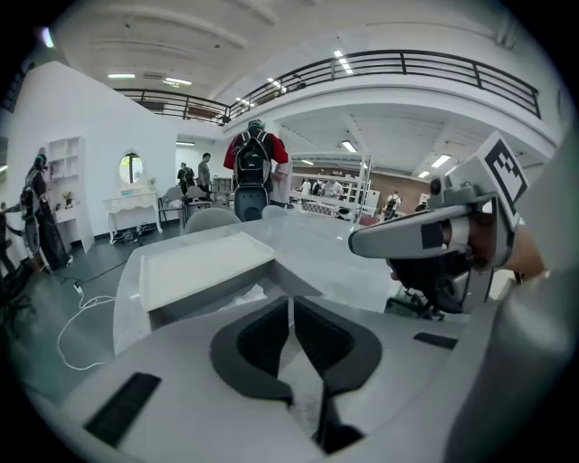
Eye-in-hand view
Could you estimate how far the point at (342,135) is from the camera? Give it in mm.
About 3378 mm
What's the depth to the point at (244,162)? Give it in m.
About 1.21 m
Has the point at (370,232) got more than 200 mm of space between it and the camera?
No
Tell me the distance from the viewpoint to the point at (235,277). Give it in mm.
About 221 mm
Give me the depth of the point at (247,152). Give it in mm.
About 1180 mm
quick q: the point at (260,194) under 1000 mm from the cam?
No
